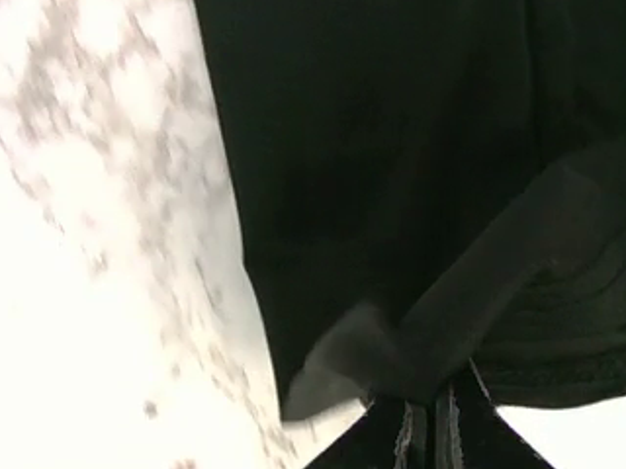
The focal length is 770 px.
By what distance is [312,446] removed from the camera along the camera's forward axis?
0.952 ft

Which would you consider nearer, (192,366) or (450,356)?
(450,356)

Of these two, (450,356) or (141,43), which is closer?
(450,356)

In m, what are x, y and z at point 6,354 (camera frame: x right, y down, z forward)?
(-0.101, 0.041, 0.274)

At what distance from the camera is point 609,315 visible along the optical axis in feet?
0.51

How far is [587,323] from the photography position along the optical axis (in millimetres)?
156

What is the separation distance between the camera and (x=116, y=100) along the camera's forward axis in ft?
0.89

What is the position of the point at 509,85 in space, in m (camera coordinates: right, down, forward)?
(0.073, -0.056, 0.279)

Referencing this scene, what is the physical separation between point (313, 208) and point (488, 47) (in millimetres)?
87

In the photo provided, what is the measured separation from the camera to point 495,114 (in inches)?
11.07

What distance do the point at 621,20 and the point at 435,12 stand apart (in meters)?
0.07

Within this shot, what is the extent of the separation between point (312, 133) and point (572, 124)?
99 millimetres

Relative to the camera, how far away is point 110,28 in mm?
271

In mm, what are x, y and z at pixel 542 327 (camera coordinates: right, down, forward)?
(48, 19, 155)

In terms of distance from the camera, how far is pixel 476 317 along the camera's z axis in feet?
0.45

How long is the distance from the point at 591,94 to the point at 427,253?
0.294 feet

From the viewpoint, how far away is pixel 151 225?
0.909 feet

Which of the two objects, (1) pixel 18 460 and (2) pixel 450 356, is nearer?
(2) pixel 450 356

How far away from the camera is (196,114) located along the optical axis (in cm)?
27.6

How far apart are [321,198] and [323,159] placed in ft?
0.05

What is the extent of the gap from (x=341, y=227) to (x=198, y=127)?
2.36 inches
